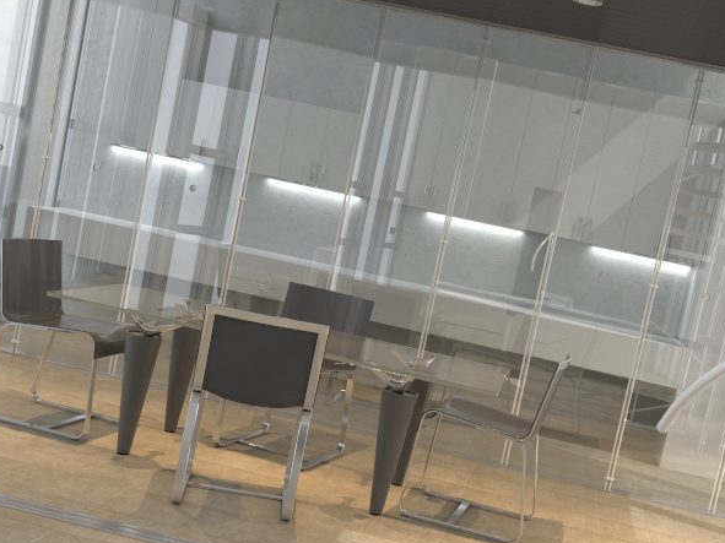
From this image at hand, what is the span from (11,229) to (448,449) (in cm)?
321

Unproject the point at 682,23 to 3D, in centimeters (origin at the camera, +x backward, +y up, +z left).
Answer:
(-550, 126, -163)

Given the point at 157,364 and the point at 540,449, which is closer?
the point at 540,449

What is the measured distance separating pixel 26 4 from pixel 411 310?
320 cm

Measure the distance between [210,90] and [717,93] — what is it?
3.17 metres

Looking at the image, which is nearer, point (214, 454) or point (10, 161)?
point (214, 454)

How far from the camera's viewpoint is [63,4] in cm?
726

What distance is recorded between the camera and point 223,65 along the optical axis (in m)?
7.09

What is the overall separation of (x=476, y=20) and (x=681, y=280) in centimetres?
204

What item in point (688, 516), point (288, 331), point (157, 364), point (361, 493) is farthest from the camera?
point (157, 364)

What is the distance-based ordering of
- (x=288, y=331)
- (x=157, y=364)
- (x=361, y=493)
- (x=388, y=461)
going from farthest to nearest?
(x=157, y=364)
(x=361, y=493)
(x=388, y=461)
(x=288, y=331)

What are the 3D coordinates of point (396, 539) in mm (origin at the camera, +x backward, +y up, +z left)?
(-4951, -1234, -157)

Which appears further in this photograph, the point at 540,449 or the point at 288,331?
the point at 540,449

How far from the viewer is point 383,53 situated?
6.92 m

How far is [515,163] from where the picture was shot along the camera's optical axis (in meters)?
6.75

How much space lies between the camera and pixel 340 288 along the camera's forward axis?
23.0 feet

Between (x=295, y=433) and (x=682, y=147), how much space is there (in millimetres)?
2960

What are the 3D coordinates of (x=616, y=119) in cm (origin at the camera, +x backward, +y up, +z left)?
(-663, 93, -156)

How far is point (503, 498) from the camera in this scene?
6.05m

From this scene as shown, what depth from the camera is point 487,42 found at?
6732mm

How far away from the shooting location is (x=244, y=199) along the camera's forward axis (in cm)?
707

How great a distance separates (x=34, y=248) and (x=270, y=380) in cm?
187

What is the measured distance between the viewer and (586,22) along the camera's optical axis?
6024 millimetres
